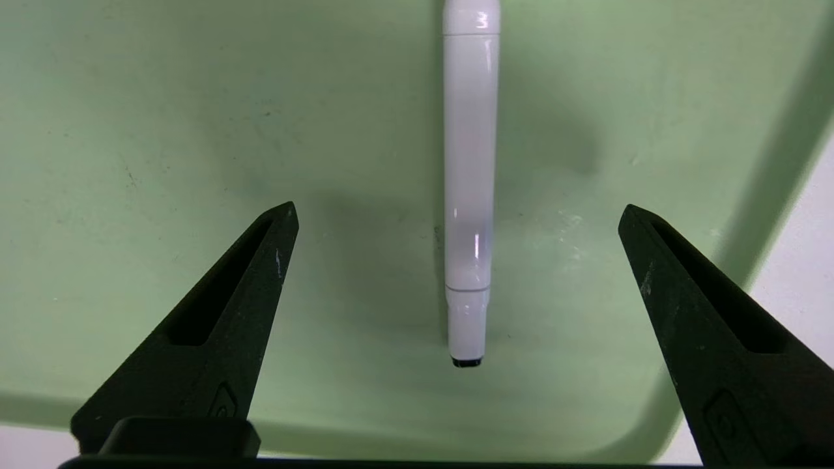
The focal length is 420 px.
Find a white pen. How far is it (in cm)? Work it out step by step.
Pixel: (471, 163)
Edges: (444, 183), (494, 183)
Size in the image = 494 - 444 = 50 px
Actual size: about 1.5 cm
Distance from the camera = focal length * actual size / size in the image = 420 * 1.5 / 50 = 12.6 cm
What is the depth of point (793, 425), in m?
0.061
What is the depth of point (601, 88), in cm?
13.0
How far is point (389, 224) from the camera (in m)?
0.153
